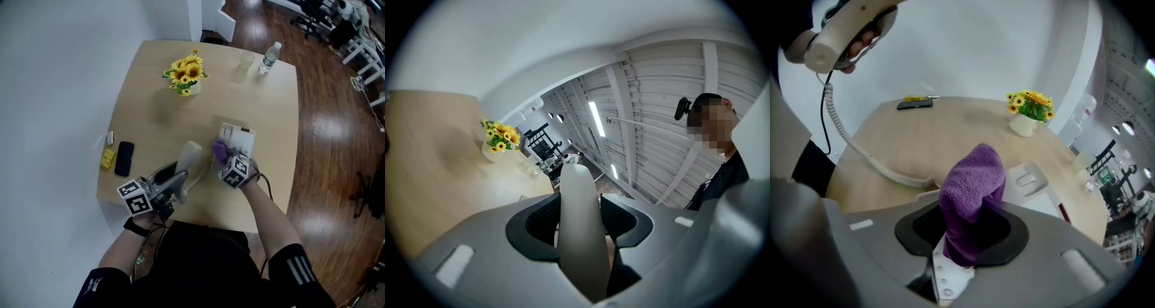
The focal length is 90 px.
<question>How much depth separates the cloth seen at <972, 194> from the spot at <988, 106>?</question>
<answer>41.9 centimeters</answer>
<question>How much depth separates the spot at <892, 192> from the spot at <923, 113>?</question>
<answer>20.3 centimeters</answer>
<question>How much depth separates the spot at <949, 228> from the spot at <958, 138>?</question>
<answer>18.2 centimeters</answer>
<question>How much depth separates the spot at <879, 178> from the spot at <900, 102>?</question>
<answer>27.3 centimeters</answer>
